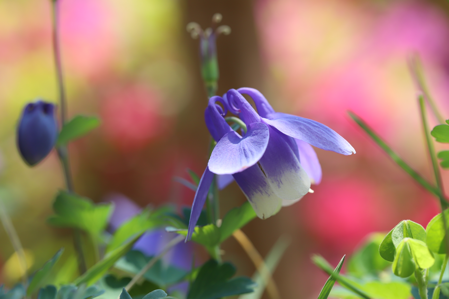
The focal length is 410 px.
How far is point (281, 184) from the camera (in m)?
0.10
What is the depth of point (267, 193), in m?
0.10
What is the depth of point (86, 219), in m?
0.14
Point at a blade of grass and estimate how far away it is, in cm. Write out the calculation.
Location: (396, 157)
Edge pixels: (348, 112), (446, 201)
Apparent span = sqrt((446 - 348)^2 + (201 - 112)^2) = 132 px
True span ≈ 3.5 cm
Depth = focal length * true span / apparent span = 410 * 3.5 / 132 = 10.9 cm
